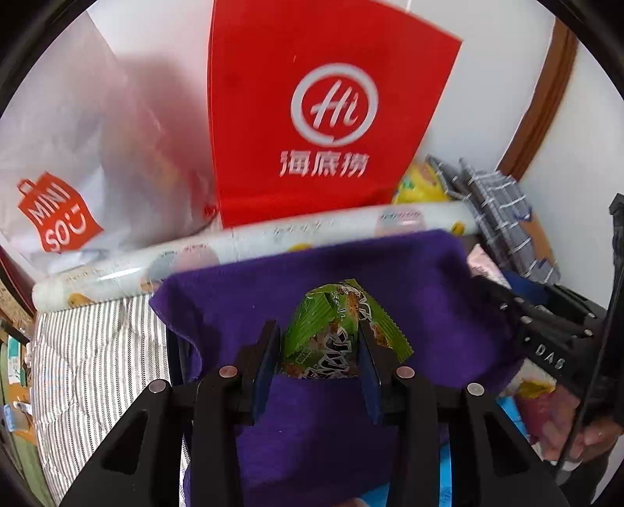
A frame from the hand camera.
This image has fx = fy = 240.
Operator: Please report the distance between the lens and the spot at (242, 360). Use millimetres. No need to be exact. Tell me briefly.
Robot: Roughly 82 mm from the viewpoint.
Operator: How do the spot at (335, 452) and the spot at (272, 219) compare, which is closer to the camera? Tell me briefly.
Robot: The spot at (335, 452), it seems.
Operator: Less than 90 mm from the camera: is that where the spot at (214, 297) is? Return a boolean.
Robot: False
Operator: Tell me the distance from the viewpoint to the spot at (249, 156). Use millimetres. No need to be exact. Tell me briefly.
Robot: Approximately 204 mm.
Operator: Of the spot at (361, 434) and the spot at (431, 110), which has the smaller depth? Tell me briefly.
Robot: That's the spot at (361, 434).
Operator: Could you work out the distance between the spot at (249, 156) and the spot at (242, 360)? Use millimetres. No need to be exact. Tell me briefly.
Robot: I get 187 mm.
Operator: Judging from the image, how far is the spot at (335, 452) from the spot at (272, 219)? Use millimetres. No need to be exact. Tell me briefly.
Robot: Roughly 244 mm in a straight line.
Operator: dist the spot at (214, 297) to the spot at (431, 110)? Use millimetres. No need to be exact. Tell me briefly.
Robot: approx 293 mm
